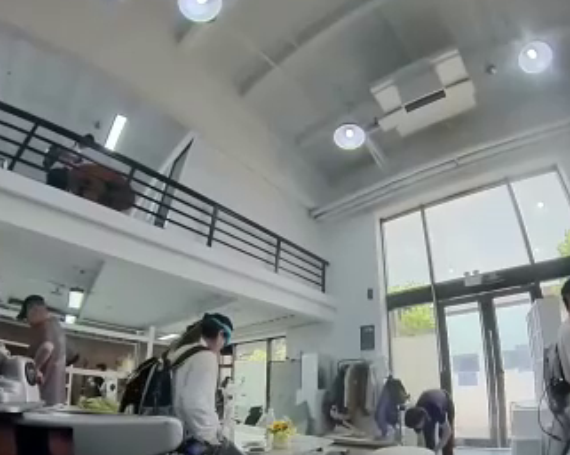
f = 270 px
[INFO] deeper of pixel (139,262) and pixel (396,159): Pixel (396,159)
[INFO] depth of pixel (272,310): 411cm
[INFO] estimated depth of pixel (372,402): 296cm
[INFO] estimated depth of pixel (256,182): 462cm
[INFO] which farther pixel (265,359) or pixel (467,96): Pixel (265,359)
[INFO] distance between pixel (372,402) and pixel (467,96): 461cm
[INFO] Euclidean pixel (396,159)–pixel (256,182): 245cm
